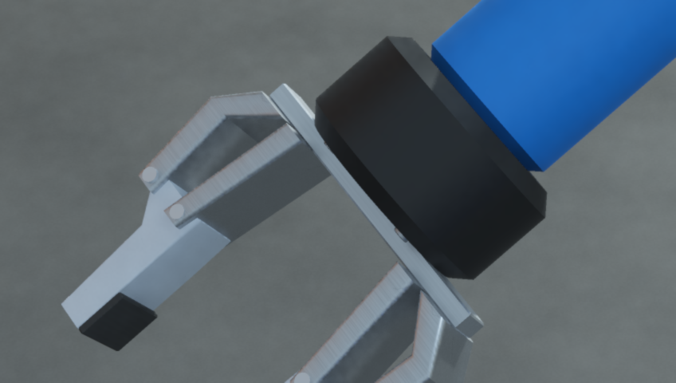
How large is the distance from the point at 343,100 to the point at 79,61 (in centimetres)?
38.1

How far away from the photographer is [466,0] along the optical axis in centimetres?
93.8

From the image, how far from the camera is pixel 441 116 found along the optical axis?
528 mm

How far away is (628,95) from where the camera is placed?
55.0 centimetres

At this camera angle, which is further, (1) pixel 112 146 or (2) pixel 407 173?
(1) pixel 112 146

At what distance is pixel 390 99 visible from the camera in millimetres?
534

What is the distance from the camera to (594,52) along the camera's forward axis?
53.5cm

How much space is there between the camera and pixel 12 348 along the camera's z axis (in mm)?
738

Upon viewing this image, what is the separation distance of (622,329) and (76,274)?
0.676ft

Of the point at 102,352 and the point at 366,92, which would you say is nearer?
the point at 366,92

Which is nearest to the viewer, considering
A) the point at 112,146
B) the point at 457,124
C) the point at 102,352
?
the point at 457,124

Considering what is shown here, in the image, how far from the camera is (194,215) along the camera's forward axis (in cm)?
56.8

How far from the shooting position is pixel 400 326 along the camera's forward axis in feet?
1.80

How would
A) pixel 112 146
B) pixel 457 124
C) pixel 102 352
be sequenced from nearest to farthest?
pixel 457 124
pixel 102 352
pixel 112 146

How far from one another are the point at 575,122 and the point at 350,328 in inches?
3.19

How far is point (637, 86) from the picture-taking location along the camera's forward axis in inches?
21.61

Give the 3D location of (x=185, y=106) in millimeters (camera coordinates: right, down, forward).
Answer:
(-65, -36, 870)

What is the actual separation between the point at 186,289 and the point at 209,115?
0.20 metres

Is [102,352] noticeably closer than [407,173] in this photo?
No

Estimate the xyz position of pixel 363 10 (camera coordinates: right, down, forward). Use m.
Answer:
(0.011, -0.082, 0.933)

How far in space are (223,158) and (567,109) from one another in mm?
106

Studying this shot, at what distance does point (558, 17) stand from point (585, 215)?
0.27m

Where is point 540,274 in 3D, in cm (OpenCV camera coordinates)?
(7.6, 3.1, 76.4)
